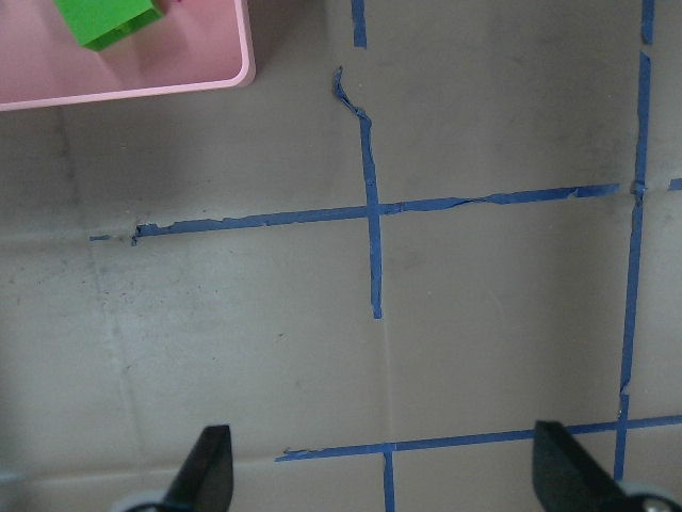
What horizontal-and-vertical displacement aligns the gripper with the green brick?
left by 19.3 cm; up by 21.1 cm
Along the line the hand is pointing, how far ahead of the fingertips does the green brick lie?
around 22.1 cm
